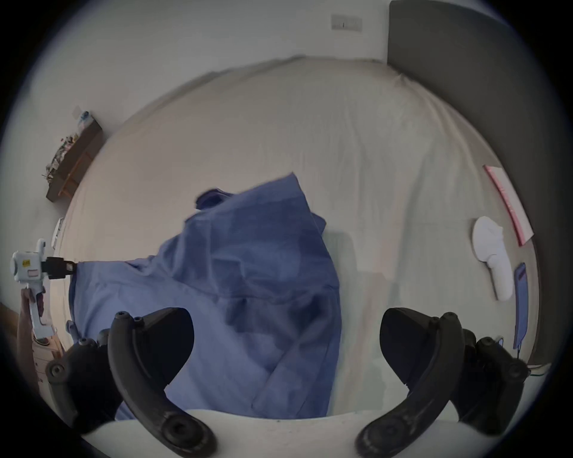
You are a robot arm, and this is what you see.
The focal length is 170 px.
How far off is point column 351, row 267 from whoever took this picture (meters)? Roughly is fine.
approximately 0.16 m

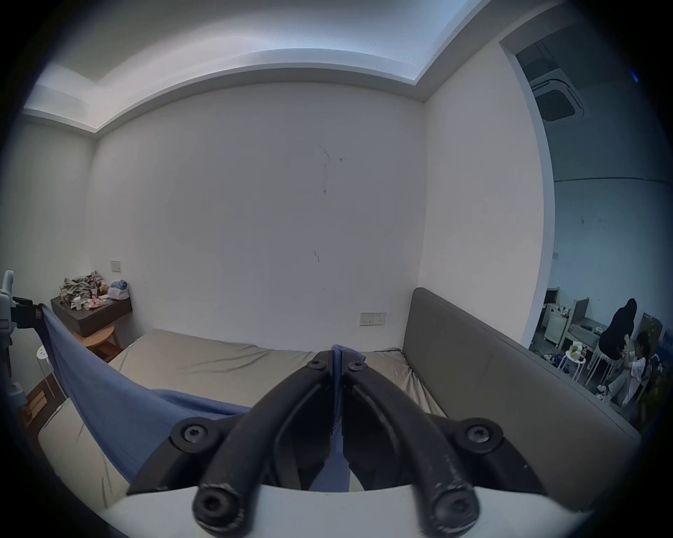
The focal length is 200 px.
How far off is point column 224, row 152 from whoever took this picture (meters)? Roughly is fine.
approximately 1.00 m

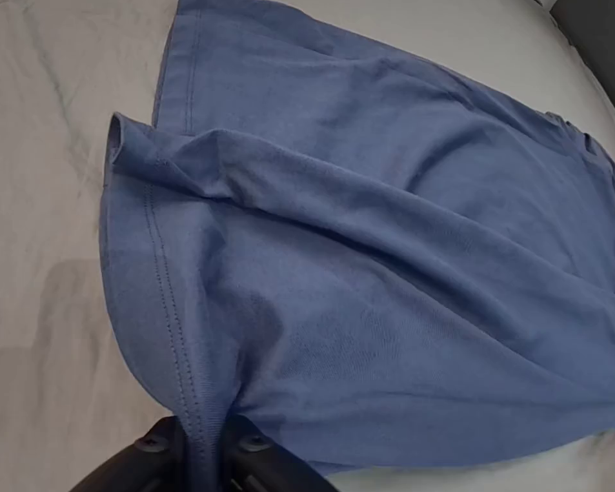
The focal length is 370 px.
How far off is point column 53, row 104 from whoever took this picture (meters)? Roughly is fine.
approximately 0.18 m

